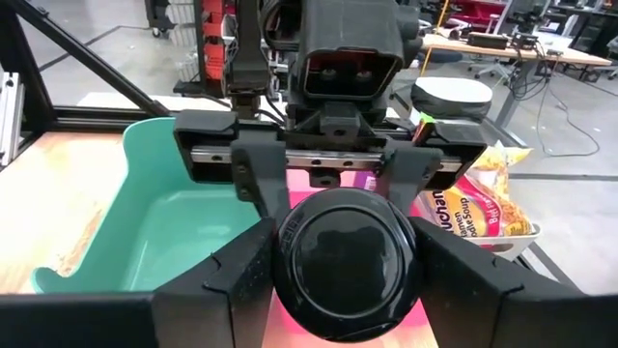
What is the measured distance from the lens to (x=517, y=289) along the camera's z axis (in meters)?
0.059

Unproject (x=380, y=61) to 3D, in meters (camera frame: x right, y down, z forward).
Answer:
(0.034, -0.055, 0.149)

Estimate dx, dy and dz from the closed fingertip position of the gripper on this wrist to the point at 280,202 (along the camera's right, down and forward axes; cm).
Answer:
(-2.6, -0.5, 5.1)

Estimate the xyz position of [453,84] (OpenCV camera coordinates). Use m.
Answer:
(0.879, -0.559, 1.909)

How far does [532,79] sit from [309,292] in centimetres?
320.3

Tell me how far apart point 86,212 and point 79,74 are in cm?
302.1

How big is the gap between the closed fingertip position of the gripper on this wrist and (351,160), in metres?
0.084

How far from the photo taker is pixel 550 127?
3.119 metres

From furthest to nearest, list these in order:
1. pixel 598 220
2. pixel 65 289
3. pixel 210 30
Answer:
pixel 210 30 > pixel 598 220 > pixel 65 289

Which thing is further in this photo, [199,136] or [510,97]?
[510,97]

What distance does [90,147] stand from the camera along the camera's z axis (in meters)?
0.549

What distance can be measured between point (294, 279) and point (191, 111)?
12.3cm

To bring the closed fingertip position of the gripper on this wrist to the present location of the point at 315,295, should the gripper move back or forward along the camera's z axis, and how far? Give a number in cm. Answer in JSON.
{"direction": "back", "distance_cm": 2.5}

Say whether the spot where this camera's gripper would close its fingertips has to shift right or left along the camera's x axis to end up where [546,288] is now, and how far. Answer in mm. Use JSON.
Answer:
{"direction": "right", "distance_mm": 34}

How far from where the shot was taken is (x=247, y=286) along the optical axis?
70mm

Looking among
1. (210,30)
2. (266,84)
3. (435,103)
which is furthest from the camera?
(210,30)

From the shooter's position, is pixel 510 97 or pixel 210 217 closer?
pixel 210 217

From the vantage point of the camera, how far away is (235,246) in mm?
80

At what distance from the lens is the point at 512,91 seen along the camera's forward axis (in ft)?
8.413

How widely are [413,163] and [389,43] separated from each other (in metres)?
0.065

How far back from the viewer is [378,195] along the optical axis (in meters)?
0.095

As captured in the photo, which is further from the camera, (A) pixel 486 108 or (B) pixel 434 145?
(A) pixel 486 108

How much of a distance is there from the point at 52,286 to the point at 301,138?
22.1 centimetres

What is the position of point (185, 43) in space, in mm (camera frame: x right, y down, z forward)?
(-991, -1051, 2460)

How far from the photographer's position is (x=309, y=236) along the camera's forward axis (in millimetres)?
88

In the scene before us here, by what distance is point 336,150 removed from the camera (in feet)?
0.618

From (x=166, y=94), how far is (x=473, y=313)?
9.205ft
